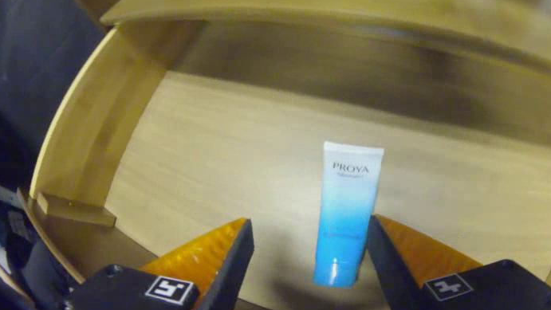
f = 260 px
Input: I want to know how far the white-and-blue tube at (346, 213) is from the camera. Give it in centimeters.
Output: 16.9 cm
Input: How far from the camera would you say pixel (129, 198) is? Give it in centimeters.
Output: 24.4 cm
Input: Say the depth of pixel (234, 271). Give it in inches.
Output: 4.2 in
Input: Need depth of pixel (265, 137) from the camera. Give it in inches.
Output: 9.1 in
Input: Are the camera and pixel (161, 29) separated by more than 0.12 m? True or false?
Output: true
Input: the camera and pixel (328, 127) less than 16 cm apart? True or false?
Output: false
